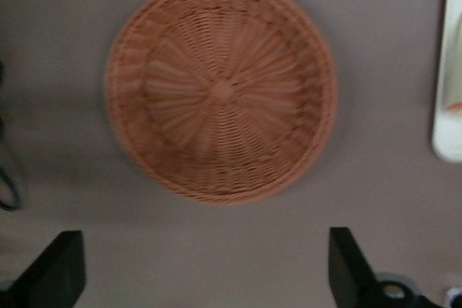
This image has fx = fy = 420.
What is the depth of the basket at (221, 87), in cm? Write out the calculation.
Actual span ≈ 29.3 cm
Edge pixels: (141, 8), (304, 171)
Span in pixels = √((304 − 141)² + (171 − 8)²) = 231 px
Distance from the camera = focal length × actual span / span in pixels = 420 × 29.3 / 231 = 53.3 cm
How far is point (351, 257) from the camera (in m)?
0.121
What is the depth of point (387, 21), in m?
0.558
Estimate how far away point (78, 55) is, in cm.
58.3
